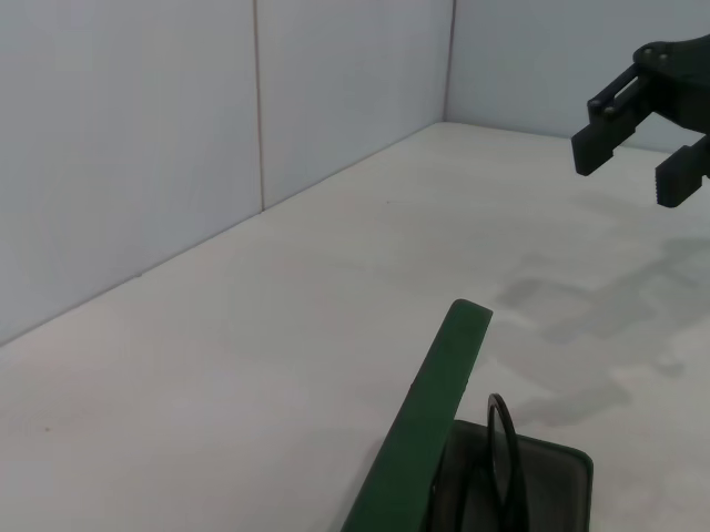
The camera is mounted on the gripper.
* **estimated depth of the spot at x=397, y=467:** 19.1 cm.
* **the lid seen at x=444, y=411 depth value:** 21.2 cm.
* **the spot at x=179, y=339 distance to camera:** 38.0 cm.
* **how much farther the spot at x=186, y=344 is than the spot at x=594, y=474:** 8.4 cm.
